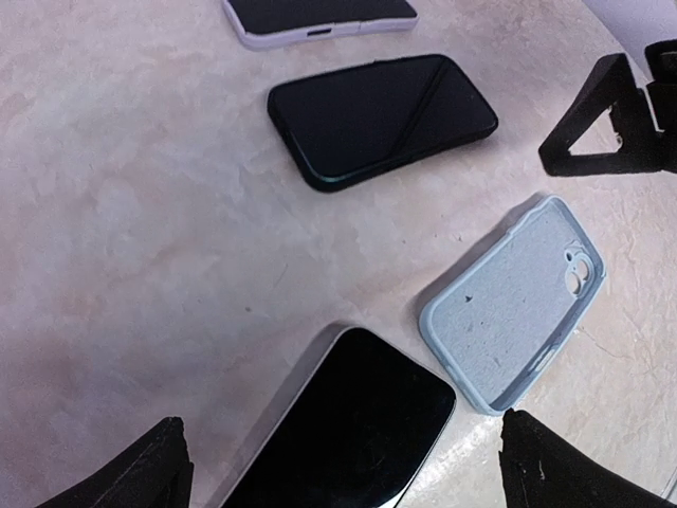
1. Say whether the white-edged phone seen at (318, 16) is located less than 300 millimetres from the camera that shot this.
Yes.
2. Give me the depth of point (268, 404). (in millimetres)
161 millimetres.
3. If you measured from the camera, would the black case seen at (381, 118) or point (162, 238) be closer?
Point (162, 238).
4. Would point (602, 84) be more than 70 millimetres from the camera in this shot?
Yes.
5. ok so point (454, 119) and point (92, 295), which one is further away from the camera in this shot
Point (454, 119).
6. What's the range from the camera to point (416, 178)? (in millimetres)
219 millimetres.
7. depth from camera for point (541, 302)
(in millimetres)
211 millimetres.
